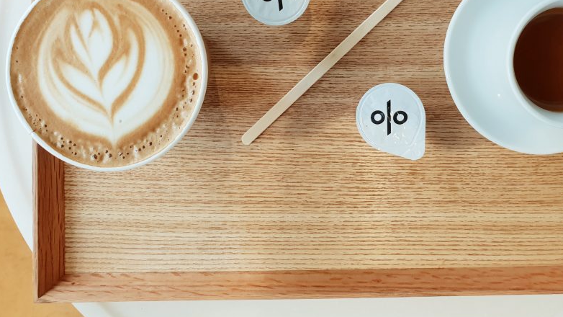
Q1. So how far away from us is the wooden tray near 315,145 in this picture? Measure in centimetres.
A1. 54.5 centimetres

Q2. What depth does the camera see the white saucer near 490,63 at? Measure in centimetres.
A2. 50.7 centimetres

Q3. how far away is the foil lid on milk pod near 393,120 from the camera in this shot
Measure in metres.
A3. 0.532 metres

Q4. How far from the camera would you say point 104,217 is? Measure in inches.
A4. 21.5 inches

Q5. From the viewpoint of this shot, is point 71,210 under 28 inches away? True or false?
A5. True

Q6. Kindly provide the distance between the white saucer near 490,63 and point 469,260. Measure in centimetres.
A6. 12.3 centimetres

